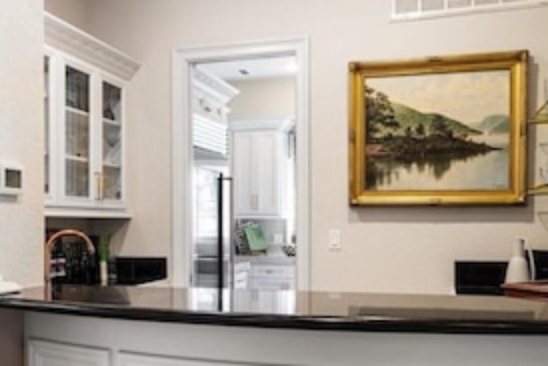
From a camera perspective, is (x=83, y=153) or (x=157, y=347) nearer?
(x=157, y=347)

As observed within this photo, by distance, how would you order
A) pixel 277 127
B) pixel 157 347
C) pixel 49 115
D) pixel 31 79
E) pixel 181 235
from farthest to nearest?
pixel 277 127 > pixel 181 235 > pixel 49 115 > pixel 31 79 > pixel 157 347

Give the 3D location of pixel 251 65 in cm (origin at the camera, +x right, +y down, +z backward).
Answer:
(-22, -111, -597)

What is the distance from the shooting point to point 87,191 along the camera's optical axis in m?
3.58

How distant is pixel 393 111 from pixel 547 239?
114cm

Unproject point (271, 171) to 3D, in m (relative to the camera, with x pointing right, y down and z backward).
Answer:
(-0.03, -0.11, -6.24)

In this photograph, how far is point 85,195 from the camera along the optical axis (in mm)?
3563

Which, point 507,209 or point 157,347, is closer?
point 157,347

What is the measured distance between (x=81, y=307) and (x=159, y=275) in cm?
221

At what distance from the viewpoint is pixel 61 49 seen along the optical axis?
3.34 metres

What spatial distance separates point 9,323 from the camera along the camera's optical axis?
2.10 metres

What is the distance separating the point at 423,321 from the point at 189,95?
2.89 meters

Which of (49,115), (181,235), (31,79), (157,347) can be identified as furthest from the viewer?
(181,235)

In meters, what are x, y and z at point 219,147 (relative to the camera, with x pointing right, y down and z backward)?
(-0.44, -0.27, -4.94)

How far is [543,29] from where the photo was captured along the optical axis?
3.53m

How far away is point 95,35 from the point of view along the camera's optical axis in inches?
165

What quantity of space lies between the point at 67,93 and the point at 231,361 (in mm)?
2219

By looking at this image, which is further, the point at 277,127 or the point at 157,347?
the point at 277,127

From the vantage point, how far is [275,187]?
6.20 metres

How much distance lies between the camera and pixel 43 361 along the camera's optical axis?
2.08 metres

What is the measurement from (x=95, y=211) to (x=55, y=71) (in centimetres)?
84

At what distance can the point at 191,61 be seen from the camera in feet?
13.2

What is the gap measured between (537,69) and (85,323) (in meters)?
2.85
